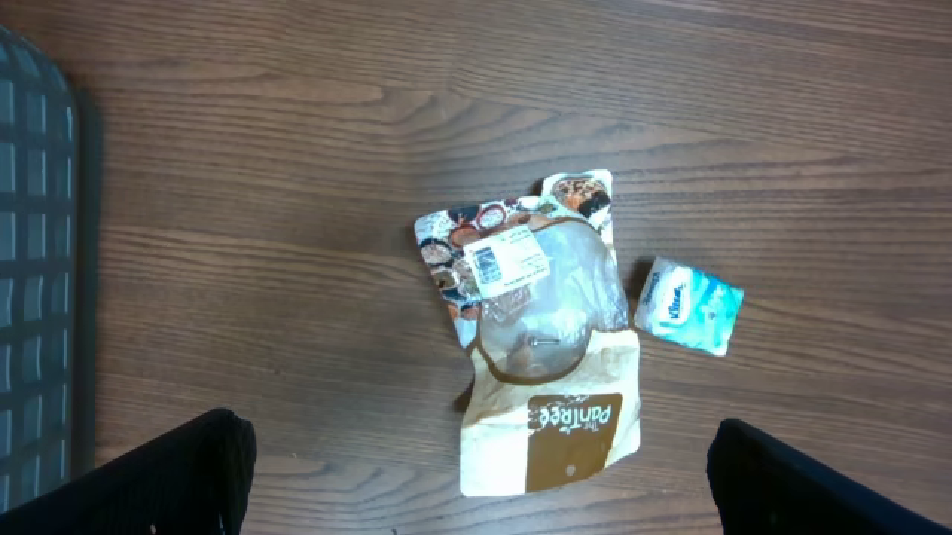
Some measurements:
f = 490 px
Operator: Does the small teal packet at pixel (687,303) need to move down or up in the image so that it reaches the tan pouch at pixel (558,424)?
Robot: Down
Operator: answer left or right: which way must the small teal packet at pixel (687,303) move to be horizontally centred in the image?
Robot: Left
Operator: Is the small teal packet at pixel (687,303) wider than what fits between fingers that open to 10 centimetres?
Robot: No
